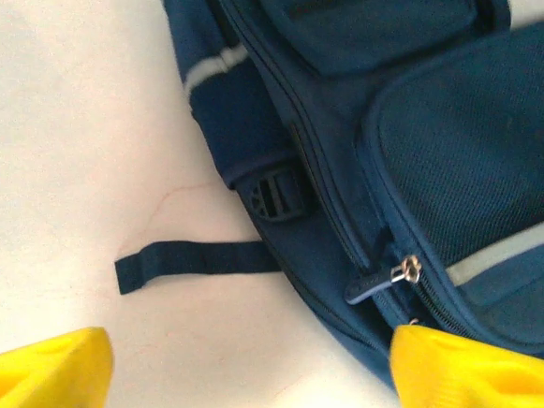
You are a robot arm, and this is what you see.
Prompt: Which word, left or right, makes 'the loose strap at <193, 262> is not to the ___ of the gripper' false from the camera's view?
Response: left

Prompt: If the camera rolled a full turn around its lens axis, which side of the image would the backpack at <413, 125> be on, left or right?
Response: right

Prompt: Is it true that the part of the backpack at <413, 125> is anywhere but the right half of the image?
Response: no

